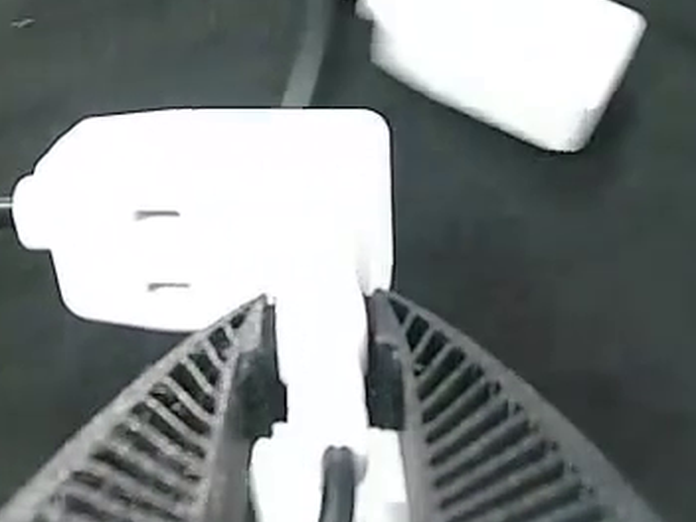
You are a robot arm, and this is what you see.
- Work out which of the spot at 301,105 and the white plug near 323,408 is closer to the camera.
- The white plug near 323,408.
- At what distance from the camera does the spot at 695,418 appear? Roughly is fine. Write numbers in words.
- Eighteen centimetres.
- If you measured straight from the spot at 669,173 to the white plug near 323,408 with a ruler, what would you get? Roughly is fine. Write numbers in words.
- Twelve centimetres.
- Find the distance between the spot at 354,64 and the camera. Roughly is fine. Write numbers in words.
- Twenty centimetres.
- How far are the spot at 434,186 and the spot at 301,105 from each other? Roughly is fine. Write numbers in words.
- Four centimetres.
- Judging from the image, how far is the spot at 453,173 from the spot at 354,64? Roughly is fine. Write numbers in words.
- Four centimetres.
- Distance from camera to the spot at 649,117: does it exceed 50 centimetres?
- No.
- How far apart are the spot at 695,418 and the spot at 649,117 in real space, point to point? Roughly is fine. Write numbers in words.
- Seven centimetres.
